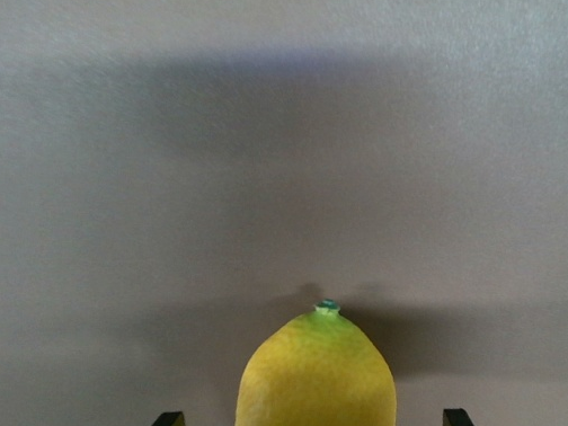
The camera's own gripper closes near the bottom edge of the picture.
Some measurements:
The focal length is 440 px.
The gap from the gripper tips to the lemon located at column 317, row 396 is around 0.03 m.
